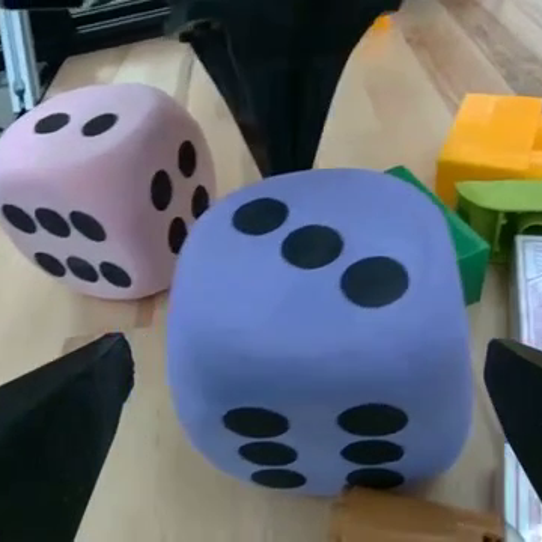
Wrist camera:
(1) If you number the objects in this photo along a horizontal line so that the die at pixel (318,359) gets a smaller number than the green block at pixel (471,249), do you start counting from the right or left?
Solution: Left.
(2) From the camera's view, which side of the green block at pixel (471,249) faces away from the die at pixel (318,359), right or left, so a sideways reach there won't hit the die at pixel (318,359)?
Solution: Right.
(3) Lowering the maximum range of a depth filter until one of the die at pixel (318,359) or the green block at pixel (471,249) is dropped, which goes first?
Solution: The green block.
